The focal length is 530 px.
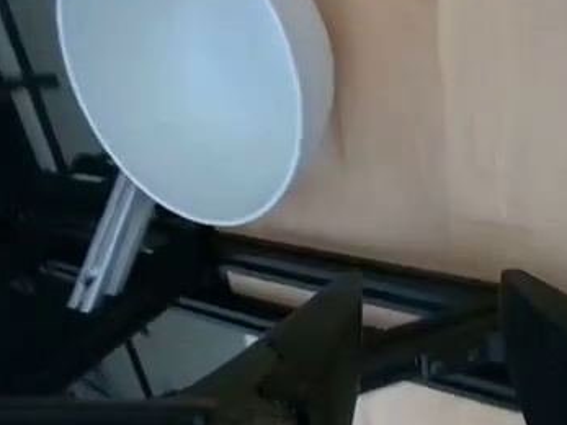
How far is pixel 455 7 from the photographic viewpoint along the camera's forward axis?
23.6cm

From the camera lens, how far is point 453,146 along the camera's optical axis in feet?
0.874

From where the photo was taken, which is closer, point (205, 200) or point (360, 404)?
point (205, 200)

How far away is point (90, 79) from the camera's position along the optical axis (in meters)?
0.315

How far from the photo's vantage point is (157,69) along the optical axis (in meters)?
0.326

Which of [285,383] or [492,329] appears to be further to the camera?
[492,329]

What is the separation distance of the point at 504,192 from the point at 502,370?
10.6cm

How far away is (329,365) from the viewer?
0.070 meters

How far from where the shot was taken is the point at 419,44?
256mm

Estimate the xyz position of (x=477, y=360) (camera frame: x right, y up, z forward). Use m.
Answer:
(0.105, -0.080, 0.273)

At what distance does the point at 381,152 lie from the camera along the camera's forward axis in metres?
0.297

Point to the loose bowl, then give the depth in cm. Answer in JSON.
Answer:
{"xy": [188, 74], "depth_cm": 32.9}

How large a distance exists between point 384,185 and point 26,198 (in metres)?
0.409

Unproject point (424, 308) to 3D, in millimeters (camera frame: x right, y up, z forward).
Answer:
(84, -57, 306)

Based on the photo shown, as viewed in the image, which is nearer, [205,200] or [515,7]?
[515,7]

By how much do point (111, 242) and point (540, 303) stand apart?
31.1 cm

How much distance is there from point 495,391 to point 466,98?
0.168 m

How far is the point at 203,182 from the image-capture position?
318mm
